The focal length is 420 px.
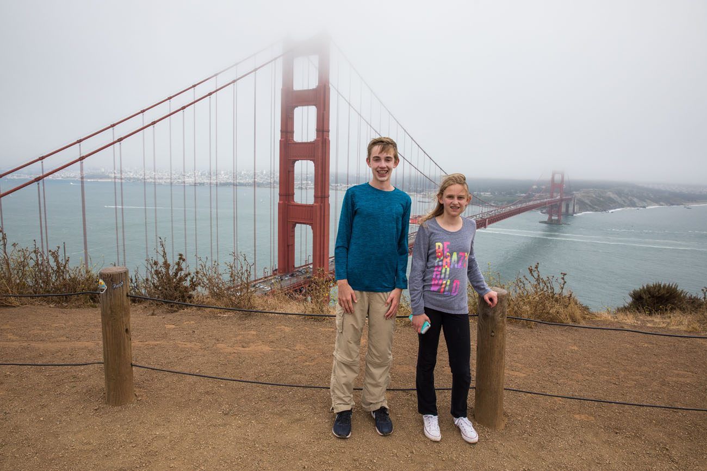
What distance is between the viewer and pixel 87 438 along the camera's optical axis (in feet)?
7.05

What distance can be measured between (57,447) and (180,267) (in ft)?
11.5

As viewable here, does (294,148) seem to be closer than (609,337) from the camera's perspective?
No

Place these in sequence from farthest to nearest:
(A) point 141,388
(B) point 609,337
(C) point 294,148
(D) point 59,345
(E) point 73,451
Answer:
(C) point 294,148 > (B) point 609,337 > (D) point 59,345 > (A) point 141,388 > (E) point 73,451

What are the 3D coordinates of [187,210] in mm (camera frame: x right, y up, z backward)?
(-21023, 3176, -53812)

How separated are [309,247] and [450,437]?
37.4 meters

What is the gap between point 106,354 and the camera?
2381mm

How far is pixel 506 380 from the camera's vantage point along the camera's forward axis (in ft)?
10.3

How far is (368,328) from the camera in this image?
6.97 ft

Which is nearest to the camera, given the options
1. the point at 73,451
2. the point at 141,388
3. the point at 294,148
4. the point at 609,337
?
the point at 73,451

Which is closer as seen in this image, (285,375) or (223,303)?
(285,375)

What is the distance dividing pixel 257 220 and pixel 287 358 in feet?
138

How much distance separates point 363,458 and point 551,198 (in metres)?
59.0

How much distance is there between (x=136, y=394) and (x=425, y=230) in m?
2.03

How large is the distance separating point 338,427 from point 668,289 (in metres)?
6.94

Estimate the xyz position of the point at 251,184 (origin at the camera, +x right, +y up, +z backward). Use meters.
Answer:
(-6.77, 3.36, -28.16)

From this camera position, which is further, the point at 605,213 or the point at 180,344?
the point at 605,213

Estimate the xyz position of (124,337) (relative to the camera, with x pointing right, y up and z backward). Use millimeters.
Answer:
(-1278, -568, -2369)

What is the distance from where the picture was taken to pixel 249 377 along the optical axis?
3.01 meters

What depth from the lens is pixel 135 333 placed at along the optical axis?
12.9 ft

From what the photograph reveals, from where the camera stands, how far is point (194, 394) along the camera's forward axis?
2646 mm

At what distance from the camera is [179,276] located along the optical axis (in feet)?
17.9

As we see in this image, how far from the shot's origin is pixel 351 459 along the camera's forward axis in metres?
2.00
